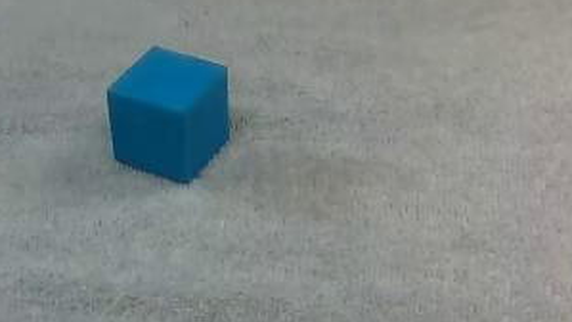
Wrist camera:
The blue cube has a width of 2.4 in.
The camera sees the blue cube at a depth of 19.7 in.
